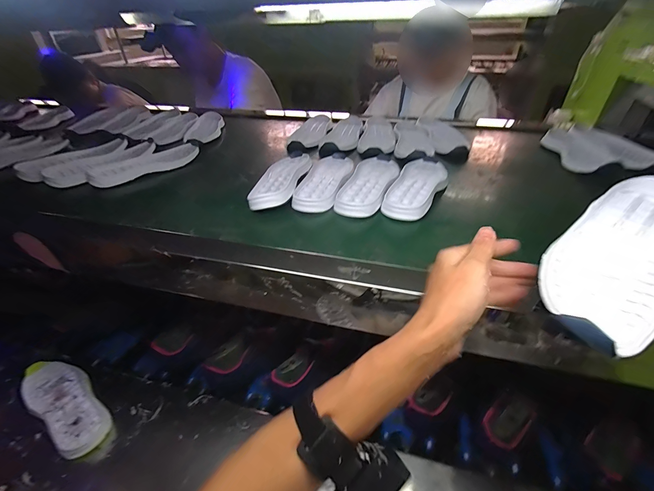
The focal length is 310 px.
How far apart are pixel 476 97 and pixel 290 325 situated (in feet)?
3.430

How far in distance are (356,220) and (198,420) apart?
46.2cm

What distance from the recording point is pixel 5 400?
60.7cm

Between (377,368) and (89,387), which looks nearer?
(377,368)

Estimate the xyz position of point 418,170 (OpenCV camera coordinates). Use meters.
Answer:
(0.175, -0.143, 0.590)

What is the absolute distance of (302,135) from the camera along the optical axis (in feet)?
2.612

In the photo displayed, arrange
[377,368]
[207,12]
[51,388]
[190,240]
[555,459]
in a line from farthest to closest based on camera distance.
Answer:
[207,12]
[51,388]
[555,459]
[190,240]
[377,368]

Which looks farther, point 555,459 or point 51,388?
point 51,388

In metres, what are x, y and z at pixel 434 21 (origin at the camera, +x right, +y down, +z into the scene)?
(0.386, -0.807, 1.104)

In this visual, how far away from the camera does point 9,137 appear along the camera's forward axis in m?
0.821

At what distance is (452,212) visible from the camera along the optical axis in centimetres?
49.8

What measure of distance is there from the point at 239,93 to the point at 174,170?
2.565 ft

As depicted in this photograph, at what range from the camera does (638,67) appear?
67.2 cm

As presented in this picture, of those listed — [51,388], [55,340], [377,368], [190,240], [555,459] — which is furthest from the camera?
[55,340]

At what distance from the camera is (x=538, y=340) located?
62.8 centimetres

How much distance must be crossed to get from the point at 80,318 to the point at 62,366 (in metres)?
0.163

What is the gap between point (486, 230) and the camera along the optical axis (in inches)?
11.96

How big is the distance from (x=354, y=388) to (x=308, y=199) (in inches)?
12.92

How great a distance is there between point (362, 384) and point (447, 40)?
1278 millimetres

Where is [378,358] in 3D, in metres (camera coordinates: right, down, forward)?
(0.043, 0.095, 0.258)

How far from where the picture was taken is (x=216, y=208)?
53.1 cm

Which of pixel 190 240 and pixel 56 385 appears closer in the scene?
pixel 190 240

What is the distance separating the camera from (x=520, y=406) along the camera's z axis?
1.655ft
